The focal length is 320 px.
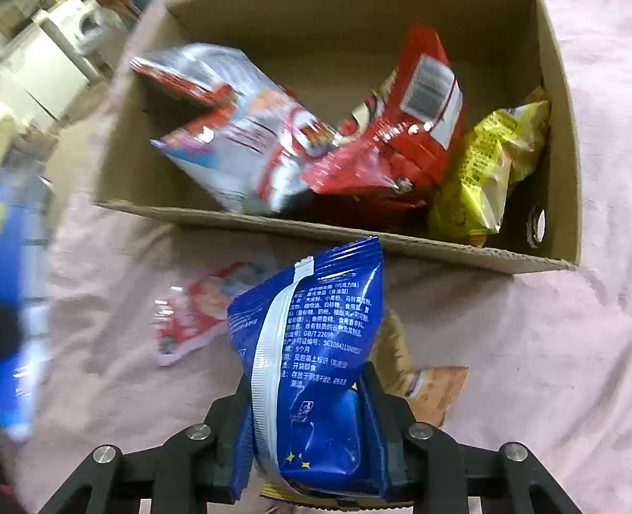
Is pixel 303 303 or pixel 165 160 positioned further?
pixel 165 160

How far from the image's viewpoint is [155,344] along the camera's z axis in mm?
210

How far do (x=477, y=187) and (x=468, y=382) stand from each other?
11.0 centimetres

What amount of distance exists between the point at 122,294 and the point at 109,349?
4.8cm

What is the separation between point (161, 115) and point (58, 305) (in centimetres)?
20.9

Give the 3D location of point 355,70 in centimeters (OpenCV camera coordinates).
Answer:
(3.5, -16.4, 24.7)

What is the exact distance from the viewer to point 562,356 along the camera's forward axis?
152 mm

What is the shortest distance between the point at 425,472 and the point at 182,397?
0.181m

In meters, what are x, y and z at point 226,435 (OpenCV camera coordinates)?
(-0.023, 0.046, 0.072)

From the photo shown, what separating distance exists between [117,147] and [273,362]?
0.183m

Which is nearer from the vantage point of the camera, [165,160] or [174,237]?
[165,160]

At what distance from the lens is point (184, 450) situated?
0.063 m

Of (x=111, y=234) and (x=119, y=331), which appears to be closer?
(x=119, y=331)

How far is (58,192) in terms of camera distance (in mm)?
1252

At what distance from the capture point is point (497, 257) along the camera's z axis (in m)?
0.135

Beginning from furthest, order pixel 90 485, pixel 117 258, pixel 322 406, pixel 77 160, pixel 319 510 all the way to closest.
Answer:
pixel 77 160 → pixel 117 258 → pixel 319 510 → pixel 322 406 → pixel 90 485

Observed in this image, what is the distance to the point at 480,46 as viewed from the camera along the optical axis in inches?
7.81

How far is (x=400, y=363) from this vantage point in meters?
0.151

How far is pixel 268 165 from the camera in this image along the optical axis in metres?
0.172

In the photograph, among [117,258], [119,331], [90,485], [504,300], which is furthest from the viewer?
[117,258]

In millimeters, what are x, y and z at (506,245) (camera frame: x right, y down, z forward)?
(130, -11, 193)

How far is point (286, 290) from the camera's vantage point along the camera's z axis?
4.29 inches

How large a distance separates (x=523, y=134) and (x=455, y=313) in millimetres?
115
